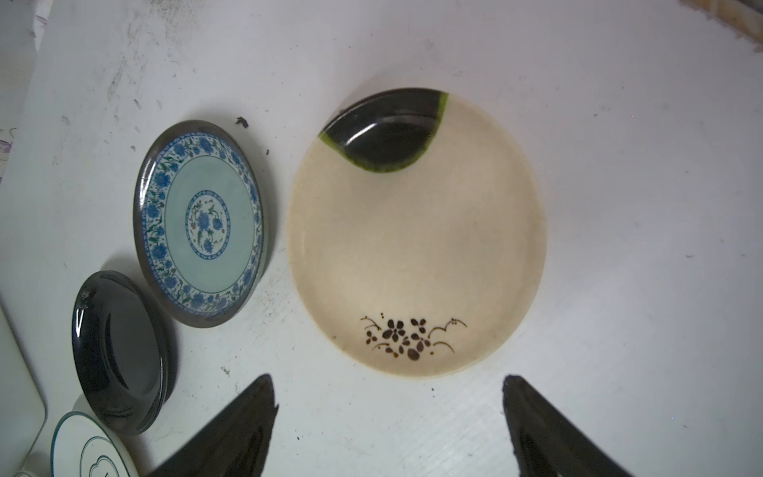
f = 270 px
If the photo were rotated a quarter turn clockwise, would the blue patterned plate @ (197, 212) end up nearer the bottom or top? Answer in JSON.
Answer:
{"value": "top"}
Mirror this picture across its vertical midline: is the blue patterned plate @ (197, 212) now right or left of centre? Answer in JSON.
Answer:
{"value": "right"}
